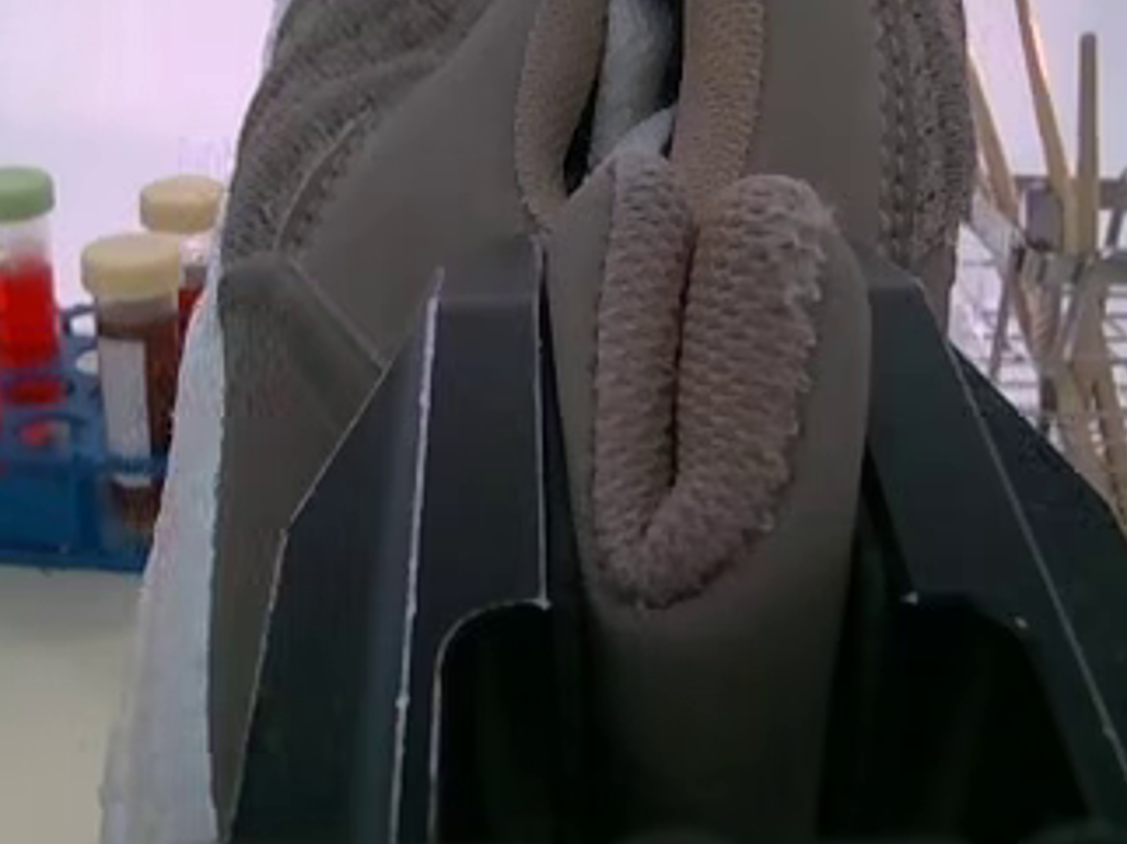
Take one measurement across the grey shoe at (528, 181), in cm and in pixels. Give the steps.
Real size ≈ 6.5 cm
Opposite edges: (238, 167), (965, 204)
Size in pixels = √((965 - 238)² + (204 - 167)²) = 728 px
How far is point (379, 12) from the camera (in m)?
0.137
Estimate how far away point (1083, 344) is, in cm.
43.4
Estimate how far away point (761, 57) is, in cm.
9.1
